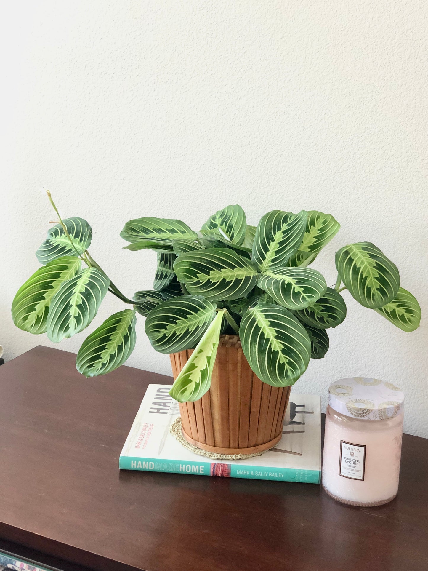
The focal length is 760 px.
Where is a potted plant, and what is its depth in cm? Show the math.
Location: (214, 311)
Endpoints: (12, 305), (420, 317)
Apparent size = sqrt((420 - 12)^2 + (317 - 305)^2) = 408 px
Physical size: about 53.3 cm
Depth = focal length * physical size / apparent size = 760 * 53.3 / 408 = 99.3 cm
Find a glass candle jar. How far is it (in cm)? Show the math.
Location: (362, 441)
Endpoints: (360, 505), (365, 378)
Apparent size = sqrt((365 - 360)^2 + (505 - 378)^2) = 127 px
Physical size: about 16.8 cm
Depth = focal length * physical size / apparent size = 760 * 16.8 / 127 = 100.5 cm
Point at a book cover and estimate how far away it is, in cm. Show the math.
Location: (264, 466)
Endpoints: (127, 439), (319, 447)
Apparent size = sqrt((319 - 127)^2 + (447 - 439)^2) = 192 px
Physical size: about 28.0 cm
Depth = focal length * physical size / apparent size = 760 * 28.0 / 192 = 110.8 cm
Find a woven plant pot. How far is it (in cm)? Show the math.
Location: (232, 405)
Endpoints: (192, 350), (259, 452)
Apparent size = sqrt((259 - 192)^2 + (452 - 350)^2) = 122 px
Physical size: about 17.0 cm
Depth = focal length * physical size / apparent size = 760 * 17.0 / 122 = 105.9 cm
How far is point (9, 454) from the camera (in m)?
1.113
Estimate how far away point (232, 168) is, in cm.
125.8
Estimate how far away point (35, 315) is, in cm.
98.5
